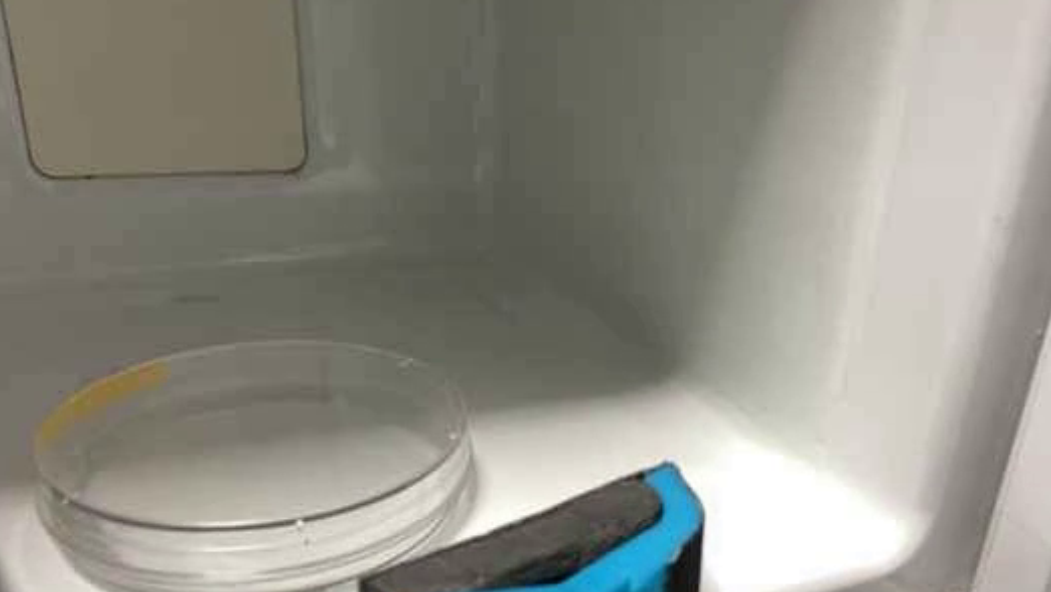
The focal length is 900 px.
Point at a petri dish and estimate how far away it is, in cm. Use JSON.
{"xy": [228, 476], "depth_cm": 22.8}
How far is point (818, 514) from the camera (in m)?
0.22
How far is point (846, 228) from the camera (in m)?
0.21
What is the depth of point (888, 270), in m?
0.20
